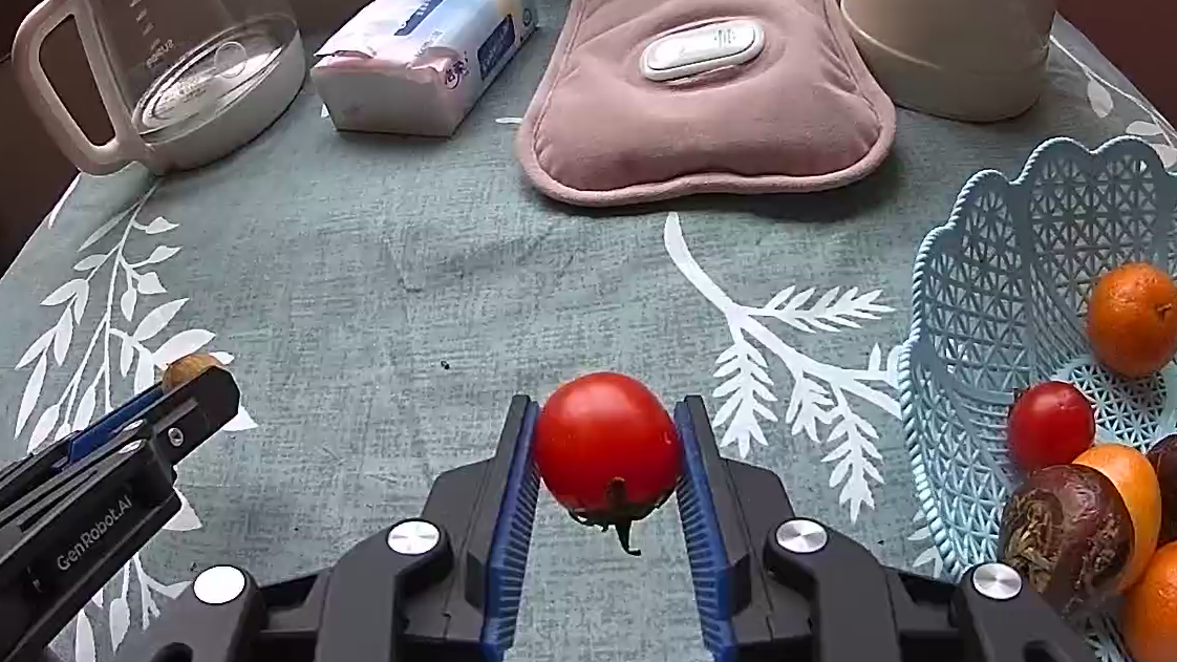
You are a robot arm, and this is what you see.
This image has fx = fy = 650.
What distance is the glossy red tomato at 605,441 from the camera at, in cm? Approx. 10.2 centimetres.
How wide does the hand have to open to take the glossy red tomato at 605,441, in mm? Approx. 26 millimetres.
